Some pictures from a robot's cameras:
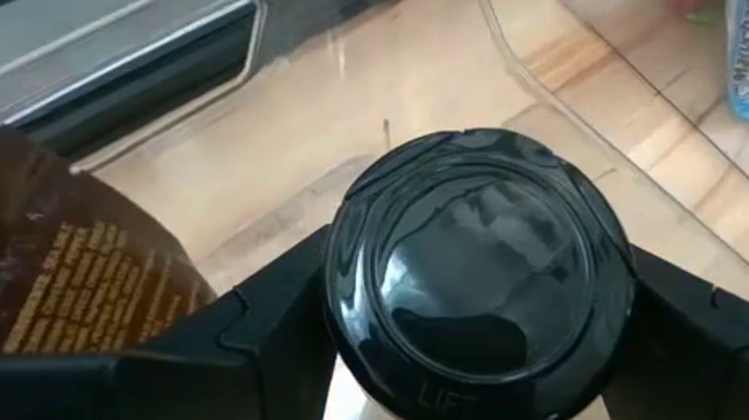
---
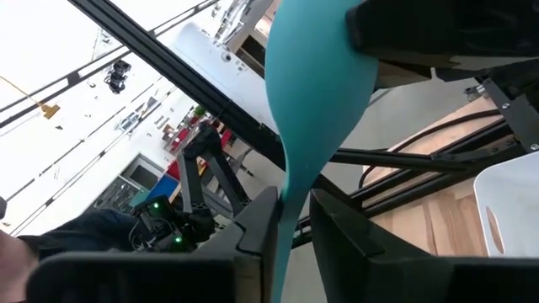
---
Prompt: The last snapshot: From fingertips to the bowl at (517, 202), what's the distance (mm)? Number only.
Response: 359

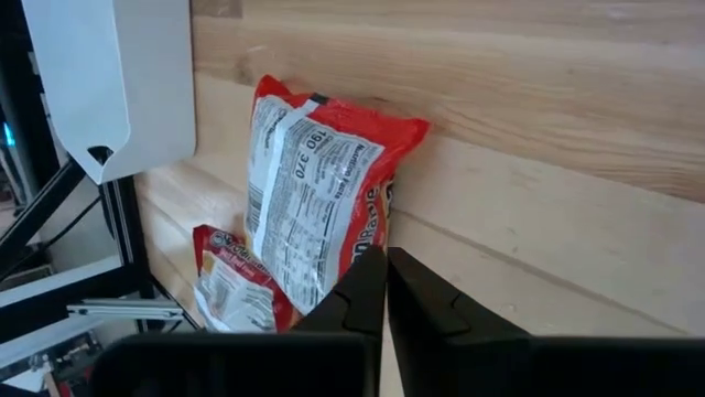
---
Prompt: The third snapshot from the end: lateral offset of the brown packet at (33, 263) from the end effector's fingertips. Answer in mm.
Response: left 73

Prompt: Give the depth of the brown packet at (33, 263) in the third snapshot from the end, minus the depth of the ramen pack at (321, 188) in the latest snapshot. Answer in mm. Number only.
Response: -86

